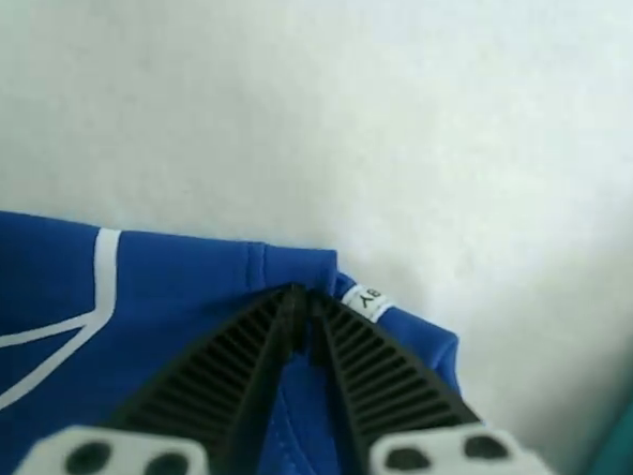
how much deeper in the frame is the blue shirt seen at x=162, y=285 than the spot at x=189, y=436
Measure in centimeters. Roughly is fine. by 4 cm
Of the spot at x=348, y=58 and the spot at x=170, y=424, is the latter farther from the camera? No.
Does the gap between the lens and the small white label seen at x=364, y=297 exceed 8 cm? Yes.
